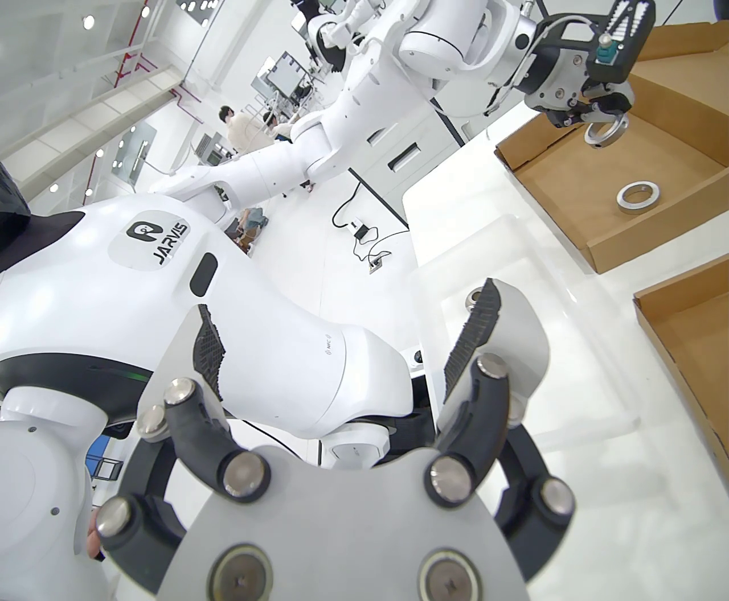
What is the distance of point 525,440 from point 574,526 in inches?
13.38

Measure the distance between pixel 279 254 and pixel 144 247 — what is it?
3.43m

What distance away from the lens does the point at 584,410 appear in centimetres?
30.4

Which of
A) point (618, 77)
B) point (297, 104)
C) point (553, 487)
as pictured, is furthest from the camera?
point (297, 104)

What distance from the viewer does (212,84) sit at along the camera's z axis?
492.3cm

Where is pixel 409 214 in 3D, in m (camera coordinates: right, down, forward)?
(0.157, -0.219, 0.772)

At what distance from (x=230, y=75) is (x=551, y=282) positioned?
638.7cm

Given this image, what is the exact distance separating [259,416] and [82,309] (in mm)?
261

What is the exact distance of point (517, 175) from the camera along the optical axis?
53.8 cm

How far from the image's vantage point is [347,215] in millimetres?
2606

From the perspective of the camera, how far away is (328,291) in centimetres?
224.2

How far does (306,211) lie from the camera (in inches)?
141.86

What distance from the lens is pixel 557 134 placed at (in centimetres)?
49.1

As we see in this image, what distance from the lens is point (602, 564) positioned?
23.0 cm

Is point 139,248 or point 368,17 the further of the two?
point 368,17

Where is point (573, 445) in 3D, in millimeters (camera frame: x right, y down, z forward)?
(255, 178, 297)

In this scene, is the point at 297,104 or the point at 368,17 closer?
the point at 368,17

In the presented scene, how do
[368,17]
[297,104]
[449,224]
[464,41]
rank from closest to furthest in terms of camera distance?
1. [464,41]
2. [449,224]
3. [368,17]
4. [297,104]

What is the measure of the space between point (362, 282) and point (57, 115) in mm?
5563

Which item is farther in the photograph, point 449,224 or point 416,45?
point 449,224

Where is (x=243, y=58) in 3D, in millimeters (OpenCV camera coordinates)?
(-1896, -4055, 4561)

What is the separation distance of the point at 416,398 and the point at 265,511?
1.899ft

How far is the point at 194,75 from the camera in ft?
15.89
